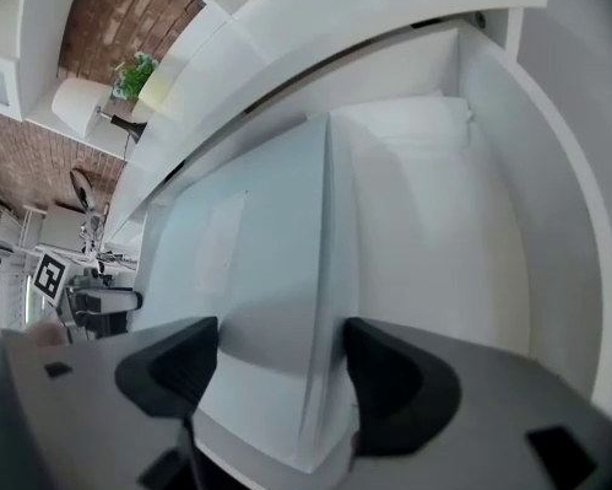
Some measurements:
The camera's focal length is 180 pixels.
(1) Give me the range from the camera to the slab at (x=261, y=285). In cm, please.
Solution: Around 9.6 cm.
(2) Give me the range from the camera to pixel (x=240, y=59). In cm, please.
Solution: Around 12.5 cm.
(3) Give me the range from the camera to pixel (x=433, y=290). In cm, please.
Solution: Around 13.0 cm.
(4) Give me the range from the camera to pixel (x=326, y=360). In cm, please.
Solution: Around 7.2 cm.
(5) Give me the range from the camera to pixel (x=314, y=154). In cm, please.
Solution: Around 10.7 cm.
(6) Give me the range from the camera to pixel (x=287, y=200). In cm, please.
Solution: Around 10.5 cm.
